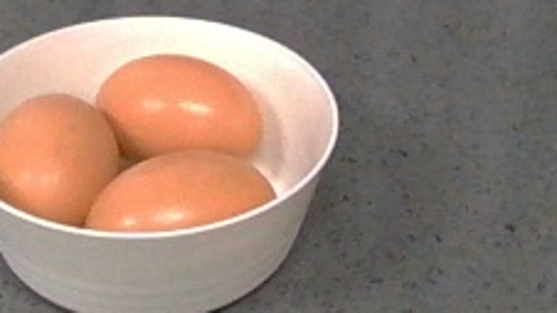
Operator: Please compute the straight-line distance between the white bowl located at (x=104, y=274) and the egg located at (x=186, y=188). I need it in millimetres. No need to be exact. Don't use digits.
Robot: thirty-two millimetres
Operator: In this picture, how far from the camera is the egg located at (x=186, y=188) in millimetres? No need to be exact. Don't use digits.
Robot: two hundred seventy-four millimetres
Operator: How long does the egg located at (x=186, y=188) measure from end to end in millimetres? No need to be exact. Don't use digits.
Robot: forty-nine millimetres
